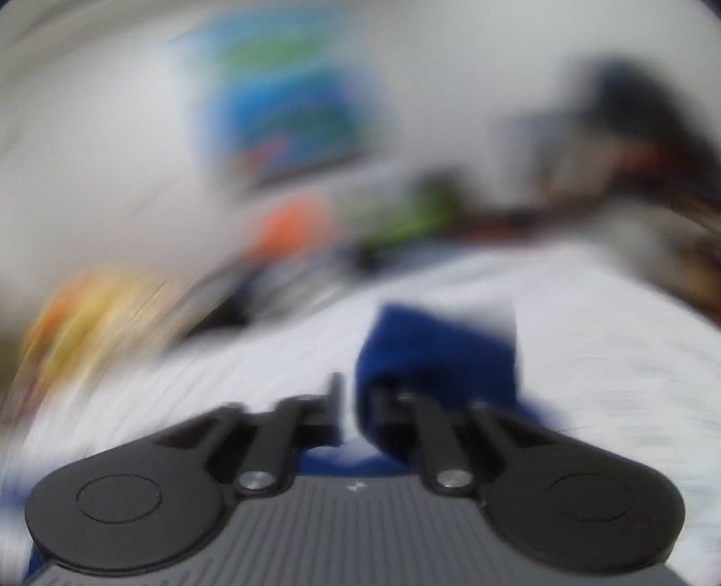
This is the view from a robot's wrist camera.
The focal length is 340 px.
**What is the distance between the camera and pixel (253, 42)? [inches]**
About 69 inches.

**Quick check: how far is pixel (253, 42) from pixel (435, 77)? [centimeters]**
About 141 centimeters.

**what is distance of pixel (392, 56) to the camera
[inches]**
About 84 inches.

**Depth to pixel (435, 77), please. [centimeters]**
About 218 centimeters.

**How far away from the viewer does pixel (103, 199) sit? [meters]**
About 1.67 meters.

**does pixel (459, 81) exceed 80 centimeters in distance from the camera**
Yes.

